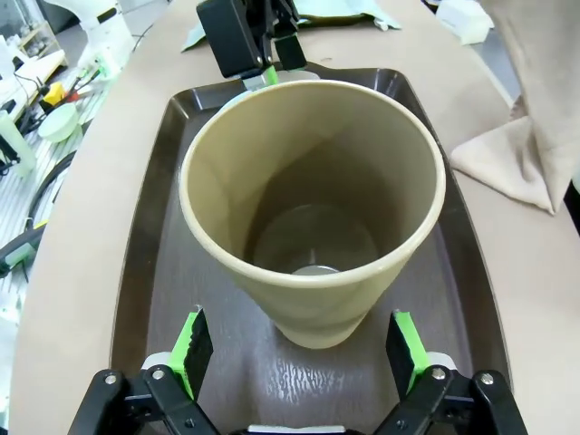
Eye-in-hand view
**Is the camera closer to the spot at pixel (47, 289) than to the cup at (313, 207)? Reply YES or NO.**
NO

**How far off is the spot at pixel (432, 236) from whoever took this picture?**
0.259 m

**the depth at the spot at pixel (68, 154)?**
0.578 m

